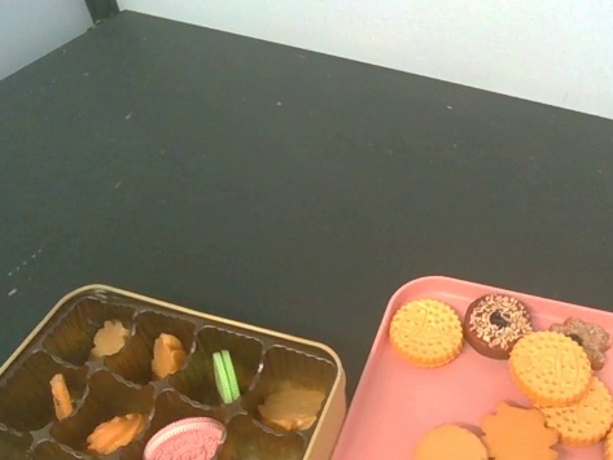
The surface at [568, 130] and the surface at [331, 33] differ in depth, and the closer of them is the surface at [568, 130].
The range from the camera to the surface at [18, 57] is 76.4 cm.
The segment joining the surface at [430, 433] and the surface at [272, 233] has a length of 20.8 cm.
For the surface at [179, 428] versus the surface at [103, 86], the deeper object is the surface at [103, 86].
